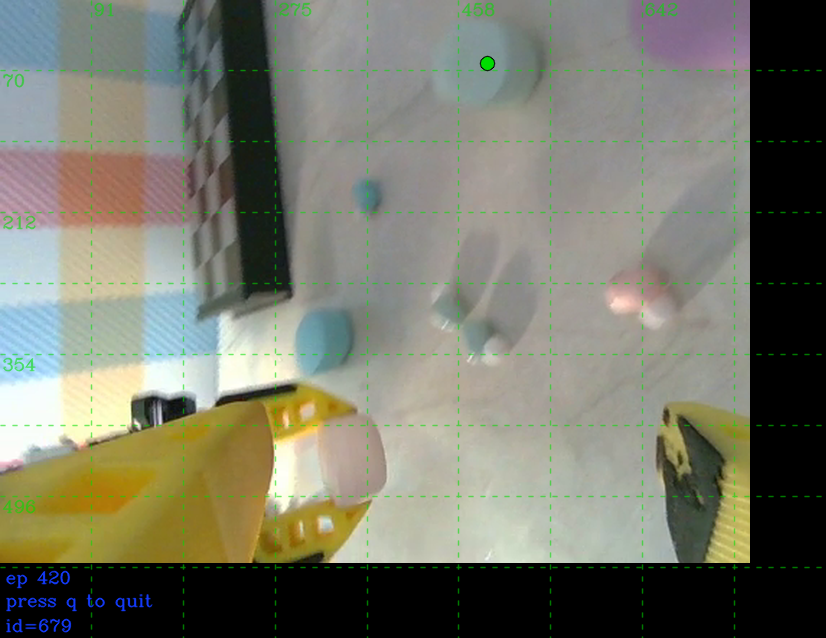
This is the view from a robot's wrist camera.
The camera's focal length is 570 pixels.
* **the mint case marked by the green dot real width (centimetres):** 3.8
